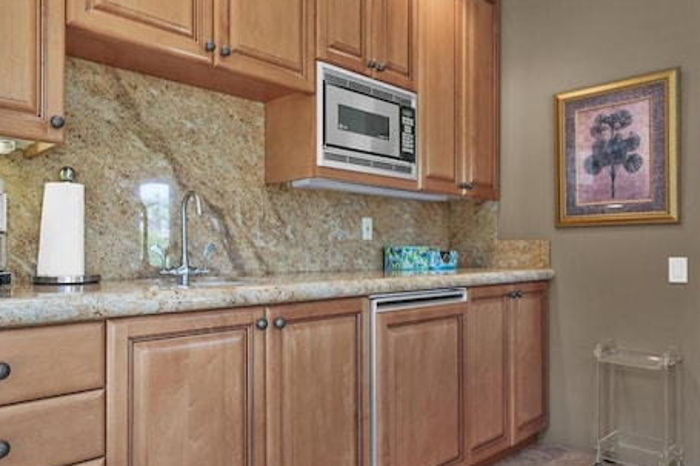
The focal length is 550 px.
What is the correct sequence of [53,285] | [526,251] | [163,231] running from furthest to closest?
[526,251] → [163,231] → [53,285]

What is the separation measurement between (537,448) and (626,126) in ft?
5.62

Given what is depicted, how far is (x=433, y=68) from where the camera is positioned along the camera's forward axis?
282 centimetres

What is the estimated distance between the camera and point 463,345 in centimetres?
241

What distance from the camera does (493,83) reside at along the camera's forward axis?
3235 millimetres

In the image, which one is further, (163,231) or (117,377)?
(163,231)

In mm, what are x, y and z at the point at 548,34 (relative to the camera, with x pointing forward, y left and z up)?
(3118, -1072, 1079)

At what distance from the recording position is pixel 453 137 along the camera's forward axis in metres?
2.95

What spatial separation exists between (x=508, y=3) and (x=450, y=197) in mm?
1184

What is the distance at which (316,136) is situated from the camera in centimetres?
227

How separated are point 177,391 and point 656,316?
2342 mm

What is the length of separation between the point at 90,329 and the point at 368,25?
5.90 feet

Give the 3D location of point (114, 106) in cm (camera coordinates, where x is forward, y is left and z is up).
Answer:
(196, 86, 46)

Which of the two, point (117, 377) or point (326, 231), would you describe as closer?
point (117, 377)

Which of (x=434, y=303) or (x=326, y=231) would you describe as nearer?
(x=434, y=303)

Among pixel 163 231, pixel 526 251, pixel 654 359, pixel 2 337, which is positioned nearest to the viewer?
pixel 2 337

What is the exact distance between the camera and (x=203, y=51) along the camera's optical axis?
186 centimetres

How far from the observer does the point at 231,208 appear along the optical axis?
2.33 metres

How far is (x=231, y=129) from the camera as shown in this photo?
235 centimetres

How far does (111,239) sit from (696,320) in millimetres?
2575

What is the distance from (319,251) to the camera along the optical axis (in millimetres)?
2731

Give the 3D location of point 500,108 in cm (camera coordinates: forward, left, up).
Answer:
(327, -86, 72)

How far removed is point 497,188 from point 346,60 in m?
1.33
